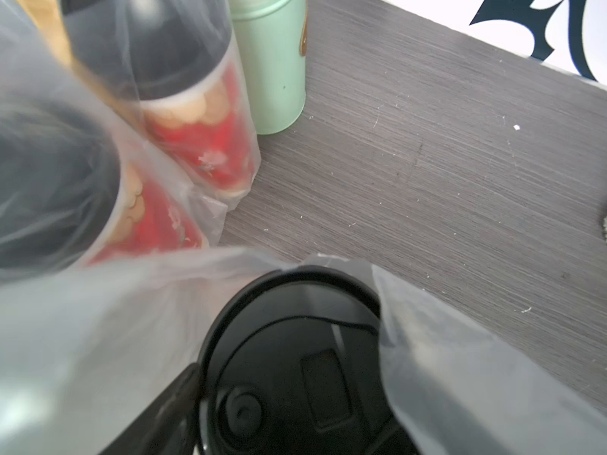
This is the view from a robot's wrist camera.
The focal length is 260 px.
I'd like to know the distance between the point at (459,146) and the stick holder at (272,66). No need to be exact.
About 239 mm apart.
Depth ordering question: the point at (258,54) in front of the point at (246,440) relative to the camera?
nope
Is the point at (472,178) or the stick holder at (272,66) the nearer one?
Should be the stick holder at (272,66).
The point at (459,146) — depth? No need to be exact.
About 312 mm.
